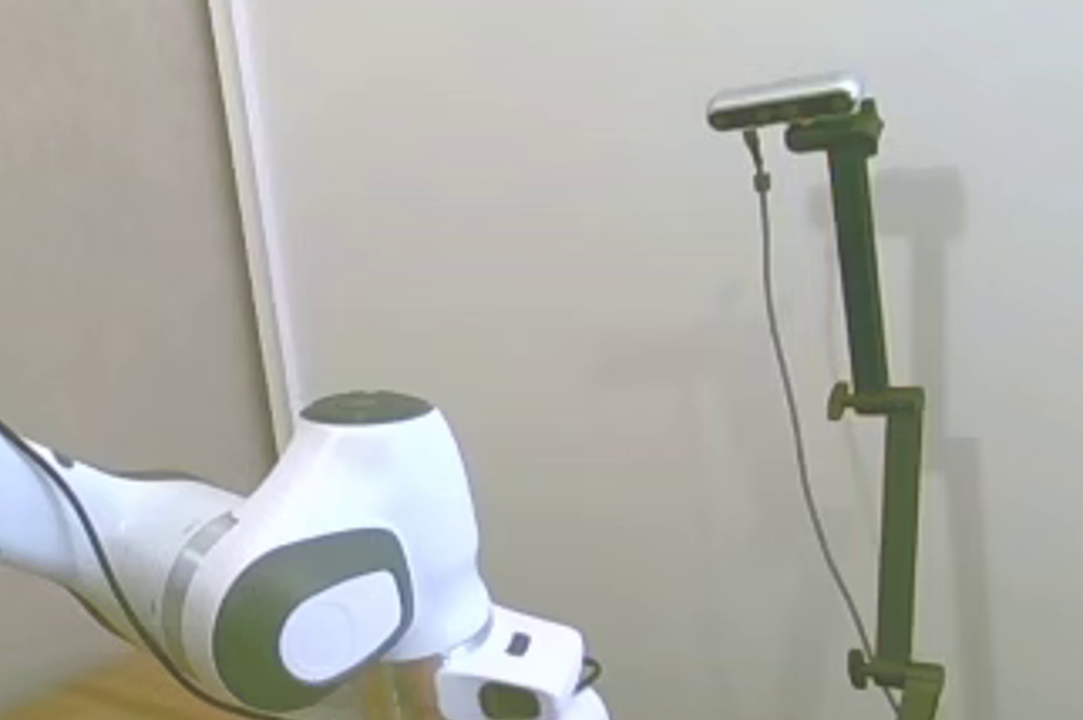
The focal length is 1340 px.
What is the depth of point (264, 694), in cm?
62.8
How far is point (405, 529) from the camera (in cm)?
66.3
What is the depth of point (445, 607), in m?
0.690
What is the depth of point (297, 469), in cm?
65.2
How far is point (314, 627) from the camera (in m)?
0.623
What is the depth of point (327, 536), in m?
0.632
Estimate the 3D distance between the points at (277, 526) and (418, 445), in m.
0.083
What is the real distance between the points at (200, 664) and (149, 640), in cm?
5.4
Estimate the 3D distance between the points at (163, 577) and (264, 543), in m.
0.063
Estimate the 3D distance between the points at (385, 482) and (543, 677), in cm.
13.6
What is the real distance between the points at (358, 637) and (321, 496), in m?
0.070
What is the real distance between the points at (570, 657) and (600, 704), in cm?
3.6
